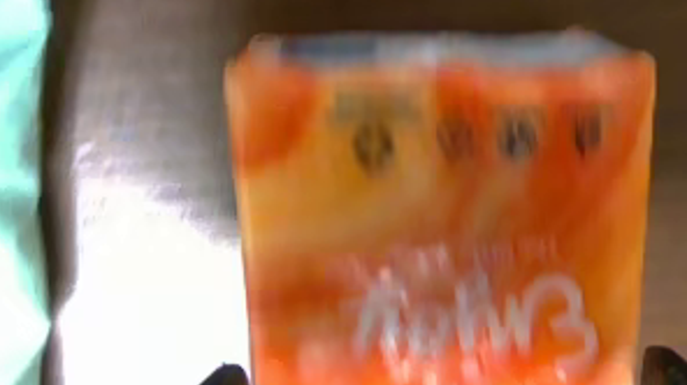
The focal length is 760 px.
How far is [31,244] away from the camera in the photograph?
0.110 meters

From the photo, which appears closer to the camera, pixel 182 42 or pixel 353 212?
pixel 353 212

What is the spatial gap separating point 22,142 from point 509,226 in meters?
0.063

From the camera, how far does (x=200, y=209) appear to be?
12.0cm

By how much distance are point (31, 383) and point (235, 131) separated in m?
0.060

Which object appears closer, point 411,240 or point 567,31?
point 411,240

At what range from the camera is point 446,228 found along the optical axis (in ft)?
0.285

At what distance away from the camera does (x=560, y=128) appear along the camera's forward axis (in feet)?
0.273

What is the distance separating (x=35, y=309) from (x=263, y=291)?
4.2 centimetres

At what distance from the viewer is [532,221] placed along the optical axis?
0.086 m

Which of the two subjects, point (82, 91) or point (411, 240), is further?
point (82, 91)

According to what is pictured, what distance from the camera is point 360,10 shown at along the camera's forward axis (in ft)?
0.361

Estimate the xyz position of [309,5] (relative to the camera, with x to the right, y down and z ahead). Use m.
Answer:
(-0.005, -0.027, 0.110)

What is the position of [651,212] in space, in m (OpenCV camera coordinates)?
(0.052, 0.003, 0.122)

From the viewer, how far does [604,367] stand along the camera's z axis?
9.3 centimetres

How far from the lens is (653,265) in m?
0.125

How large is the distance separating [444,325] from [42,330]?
2.41 inches

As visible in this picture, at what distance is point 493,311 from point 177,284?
0.055m

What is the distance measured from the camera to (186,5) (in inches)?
4.31

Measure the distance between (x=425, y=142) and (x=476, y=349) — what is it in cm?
2.7

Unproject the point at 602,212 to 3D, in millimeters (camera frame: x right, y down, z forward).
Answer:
(31, 2, 86)
